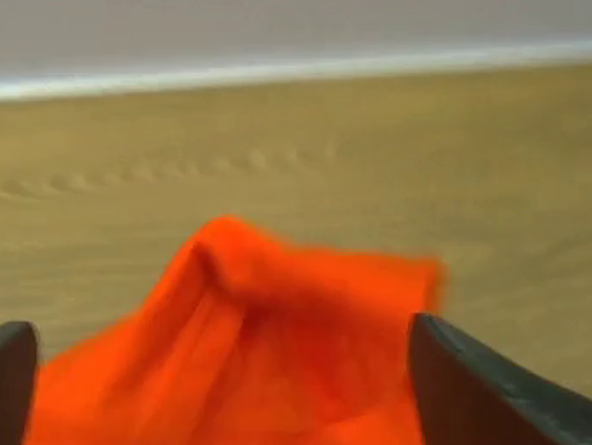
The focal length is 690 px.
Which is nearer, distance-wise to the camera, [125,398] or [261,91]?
[125,398]

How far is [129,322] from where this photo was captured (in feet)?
1.202

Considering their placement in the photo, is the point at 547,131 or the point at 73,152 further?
the point at 547,131

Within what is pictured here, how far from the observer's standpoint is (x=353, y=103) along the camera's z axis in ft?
1.487

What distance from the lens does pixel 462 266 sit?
41.1cm

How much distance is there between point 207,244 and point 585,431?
30.5 centimetres

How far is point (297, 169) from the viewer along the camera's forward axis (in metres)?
0.427

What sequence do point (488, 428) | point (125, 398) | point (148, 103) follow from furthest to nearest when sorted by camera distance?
point (148, 103), point (125, 398), point (488, 428)

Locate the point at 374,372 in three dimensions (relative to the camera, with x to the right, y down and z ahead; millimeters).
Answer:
(41, 80, 368)

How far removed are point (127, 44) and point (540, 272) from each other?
0.281 metres

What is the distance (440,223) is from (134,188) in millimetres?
185

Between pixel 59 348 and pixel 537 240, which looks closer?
pixel 59 348

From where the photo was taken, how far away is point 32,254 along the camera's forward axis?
1.253ft

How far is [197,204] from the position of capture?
40.8 cm

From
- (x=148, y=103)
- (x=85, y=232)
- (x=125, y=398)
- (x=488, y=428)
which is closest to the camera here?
(x=488, y=428)

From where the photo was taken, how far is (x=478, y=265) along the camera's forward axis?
412mm

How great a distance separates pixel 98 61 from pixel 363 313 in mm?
224

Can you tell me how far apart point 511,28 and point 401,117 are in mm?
94

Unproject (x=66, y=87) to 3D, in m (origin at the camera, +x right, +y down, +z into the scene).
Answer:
(-0.147, -0.086, 0.431)

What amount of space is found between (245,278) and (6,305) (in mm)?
134

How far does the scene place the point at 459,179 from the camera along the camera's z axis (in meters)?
0.437

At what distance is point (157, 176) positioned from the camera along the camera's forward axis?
0.413m

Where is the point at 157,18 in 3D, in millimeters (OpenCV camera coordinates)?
(-80, -117, 393)
